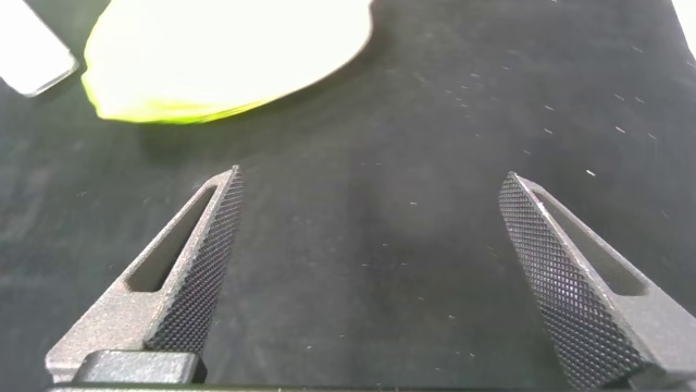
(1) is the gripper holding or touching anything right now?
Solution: No, the jaws are open with nothing between them.
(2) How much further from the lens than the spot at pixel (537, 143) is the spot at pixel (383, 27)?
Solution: roughly 3.7 cm
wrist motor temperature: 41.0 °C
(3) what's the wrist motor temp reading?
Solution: The wrist motor temperature reads 41.0 °C.
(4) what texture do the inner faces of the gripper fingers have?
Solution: They have a fine cross-hatched, knurled-looking grip texture.
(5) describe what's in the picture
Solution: Two open grey gripper fingers over a dark surface, with an overexposed white and yellow-green object at the top and part of a white object in the top left corner.
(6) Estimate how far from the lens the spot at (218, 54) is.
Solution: roughly 20.1 cm
